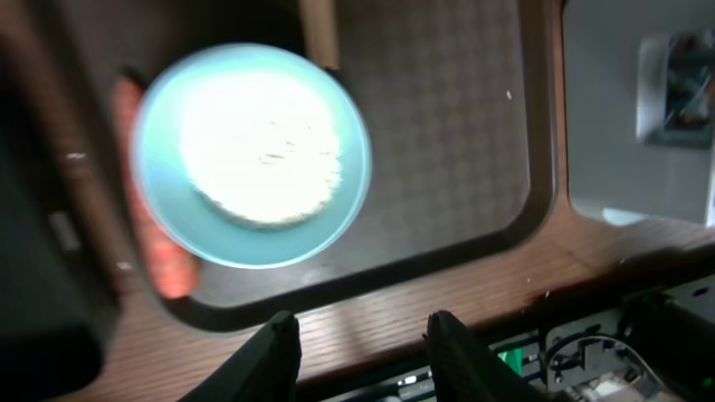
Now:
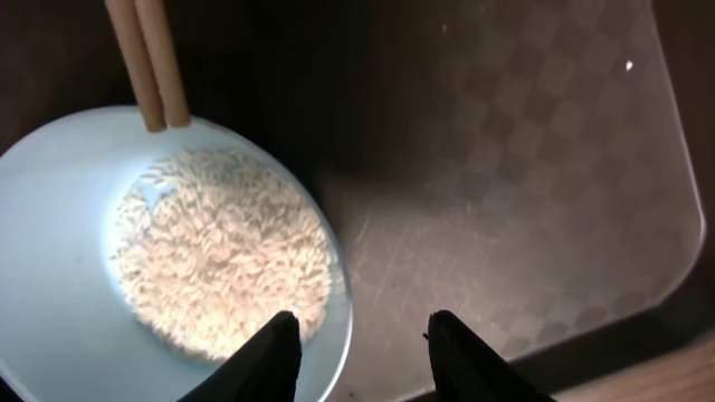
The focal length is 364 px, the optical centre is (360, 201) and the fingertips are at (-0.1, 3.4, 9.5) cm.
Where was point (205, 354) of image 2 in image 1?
[245, 217]
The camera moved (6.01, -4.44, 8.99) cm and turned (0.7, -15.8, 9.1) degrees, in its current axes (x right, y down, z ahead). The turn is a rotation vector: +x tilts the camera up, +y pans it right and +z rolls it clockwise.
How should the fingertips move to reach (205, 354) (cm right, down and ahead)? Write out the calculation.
Same point in image 1: (245, 217)
Lens distortion: small
Without the rotation = (245, 217) rotated by (-0.7, 15.8, -9.1) degrees = (353, 230)
Parallax in x = 353 - 205 = 148 px
Pixels from centre = 353 - 360 = -7 px
Depth = (focal length × move right - pixels from centre × move ahead) / parallax = (364 × 6.01 - (-7) × 8.99) / 148 = (2187.64 - (-62.93)) / 148 = 2250.57 / 148 = 15.2 cm
Right of the camera = (x - centre x) × depth / focal length = (205 - 360) × 15.2 / 364 = -6.5 cm
Down from the camera = (y - centre y) × depth / focal length = (354 - 201) × 15.2 / 364 = 6.4 cm
From the fingertips = (right, down, depth) - fingertips = (-6.5, 6.4, 15.2) - (-0.1, 3.4, 9.5) = (-6.4, 3.0, 5.7) cm
Between the fingers? no
